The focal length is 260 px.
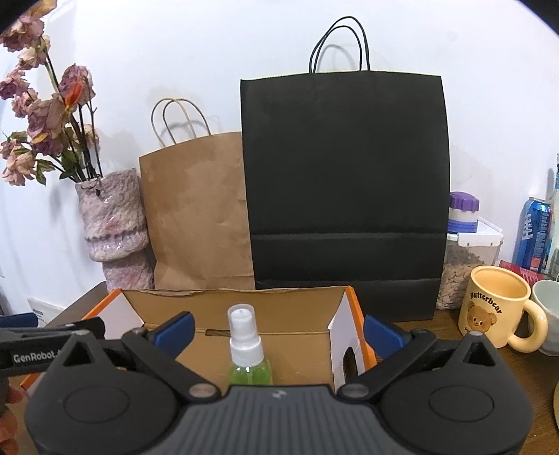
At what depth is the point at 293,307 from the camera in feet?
1.032

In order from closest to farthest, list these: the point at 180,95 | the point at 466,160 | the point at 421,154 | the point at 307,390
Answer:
the point at 307,390, the point at 421,154, the point at 466,160, the point at 180,95

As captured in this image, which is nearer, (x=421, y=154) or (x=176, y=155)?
(x=421, y=154)

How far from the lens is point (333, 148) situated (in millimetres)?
275

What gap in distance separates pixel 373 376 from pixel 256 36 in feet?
1.544

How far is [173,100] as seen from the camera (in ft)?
1.252

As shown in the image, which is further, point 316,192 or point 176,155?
point 176,155

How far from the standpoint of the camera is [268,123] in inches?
10.99

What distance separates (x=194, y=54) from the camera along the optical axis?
34.0 cm

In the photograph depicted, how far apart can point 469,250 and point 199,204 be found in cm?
39.3

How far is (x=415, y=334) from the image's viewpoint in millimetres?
88

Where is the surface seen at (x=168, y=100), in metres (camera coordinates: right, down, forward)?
(-0.203, -0.275, 0.381)

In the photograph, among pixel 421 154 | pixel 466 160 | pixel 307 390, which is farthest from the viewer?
pixel 466 160

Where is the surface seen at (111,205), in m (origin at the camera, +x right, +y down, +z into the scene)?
(-0.281, -0.079, 0.359)

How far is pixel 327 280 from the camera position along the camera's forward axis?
32.9cm

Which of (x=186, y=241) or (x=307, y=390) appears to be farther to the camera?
(x=186, y=241)

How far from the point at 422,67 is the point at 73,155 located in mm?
605

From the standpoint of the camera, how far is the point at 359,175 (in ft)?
0.916

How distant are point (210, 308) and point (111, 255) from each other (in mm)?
212

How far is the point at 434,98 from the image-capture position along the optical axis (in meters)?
0.223

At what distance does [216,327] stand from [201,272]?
0.327ft

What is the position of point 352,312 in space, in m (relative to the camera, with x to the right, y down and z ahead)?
(0.074, 0.061, 0.258)

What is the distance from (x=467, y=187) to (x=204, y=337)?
1.589ft
